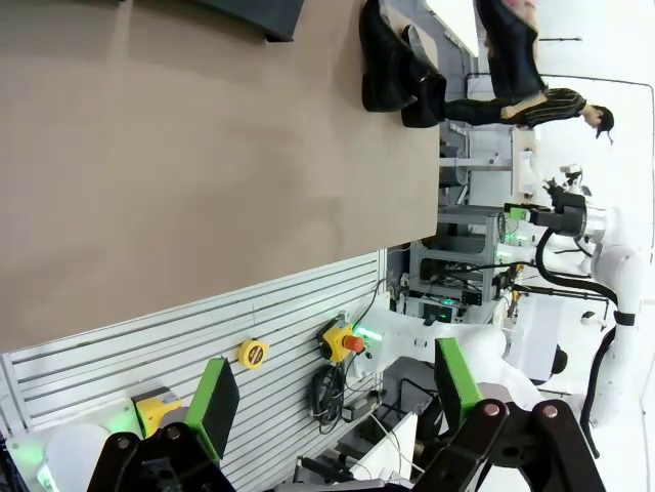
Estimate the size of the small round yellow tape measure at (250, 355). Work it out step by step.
Actual span ≈ 5.6 cm
Opposite edges: (246, 366), (257, 340)
Apparent span = √((257 − 246)² + (366 − 340)²) = 28 px
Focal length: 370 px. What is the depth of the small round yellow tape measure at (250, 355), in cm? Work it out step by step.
Distance from the camera = focal length × actual span ÷ apparent span = 370 × 5.6 ÷ 28 = 74.0 cm
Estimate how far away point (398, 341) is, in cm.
96.7
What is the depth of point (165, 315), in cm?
58.3
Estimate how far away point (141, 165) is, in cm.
38.6
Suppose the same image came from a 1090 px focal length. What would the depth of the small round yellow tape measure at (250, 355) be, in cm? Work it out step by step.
Distance from the camera = focal length × actual span ÷ apparent span = 1090 × 5.6 ÷ 28 = 218.0 cm
